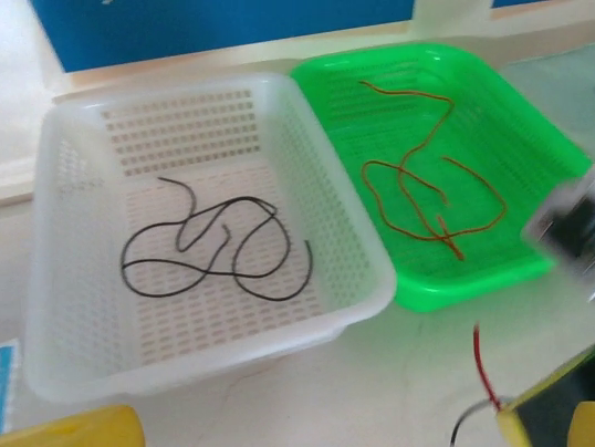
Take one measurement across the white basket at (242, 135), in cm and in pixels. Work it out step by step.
True size ≈ 26.3 cm
Edges: (34, 258), (362, 209)
Size in the image = √((362 − 34)² + (258 − 209)²) = 332 px
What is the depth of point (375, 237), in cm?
36.2
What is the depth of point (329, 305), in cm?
43.1
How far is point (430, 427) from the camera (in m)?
0.374
